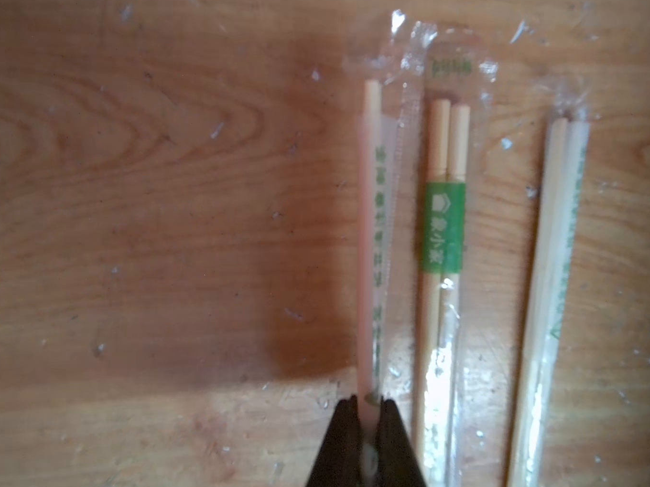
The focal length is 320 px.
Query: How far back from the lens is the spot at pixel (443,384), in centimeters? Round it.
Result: 11 cm.
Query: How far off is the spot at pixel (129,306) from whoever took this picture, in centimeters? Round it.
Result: 11 cm.
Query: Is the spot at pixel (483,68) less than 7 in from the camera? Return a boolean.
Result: True
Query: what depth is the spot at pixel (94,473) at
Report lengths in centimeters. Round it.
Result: 12 cm.
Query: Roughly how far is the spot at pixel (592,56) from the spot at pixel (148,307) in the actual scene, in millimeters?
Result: 162 mm.
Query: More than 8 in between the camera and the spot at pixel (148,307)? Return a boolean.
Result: False
